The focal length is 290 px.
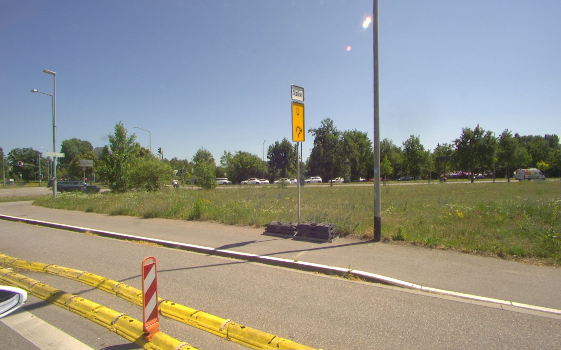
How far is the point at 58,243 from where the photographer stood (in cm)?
723

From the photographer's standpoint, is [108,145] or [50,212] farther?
[108,145]

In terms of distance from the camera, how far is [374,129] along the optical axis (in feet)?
21.0

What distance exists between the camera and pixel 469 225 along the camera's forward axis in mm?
6937

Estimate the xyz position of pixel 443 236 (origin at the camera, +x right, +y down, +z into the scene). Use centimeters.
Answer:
(357, 120, 630)

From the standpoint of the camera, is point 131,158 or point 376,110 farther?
point 131,158

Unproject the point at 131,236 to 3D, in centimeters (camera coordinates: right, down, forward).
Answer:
(-399, 143, 765)

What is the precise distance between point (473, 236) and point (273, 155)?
6506cm

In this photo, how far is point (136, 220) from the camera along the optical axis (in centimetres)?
1021

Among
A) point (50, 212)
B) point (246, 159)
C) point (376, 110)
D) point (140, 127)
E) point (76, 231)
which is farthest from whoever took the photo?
point (246, 159)

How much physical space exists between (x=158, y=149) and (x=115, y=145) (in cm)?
1988

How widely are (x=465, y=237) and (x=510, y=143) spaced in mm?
65581

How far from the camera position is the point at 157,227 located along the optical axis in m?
8.72

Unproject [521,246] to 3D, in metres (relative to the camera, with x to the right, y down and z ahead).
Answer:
(4.66, 1.24, 5.55)

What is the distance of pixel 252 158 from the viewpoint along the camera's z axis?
68065mm

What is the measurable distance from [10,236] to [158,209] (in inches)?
161

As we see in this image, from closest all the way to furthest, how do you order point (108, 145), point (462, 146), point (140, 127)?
point (108, 145) → point (140, 127) → point (462, 146)

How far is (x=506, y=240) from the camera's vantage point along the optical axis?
5688 mm

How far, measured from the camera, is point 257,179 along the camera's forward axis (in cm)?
6291

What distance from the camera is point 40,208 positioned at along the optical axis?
1483 cm

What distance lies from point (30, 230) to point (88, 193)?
12871mm

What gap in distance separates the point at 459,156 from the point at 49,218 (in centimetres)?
6125

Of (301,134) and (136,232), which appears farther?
(136,232)
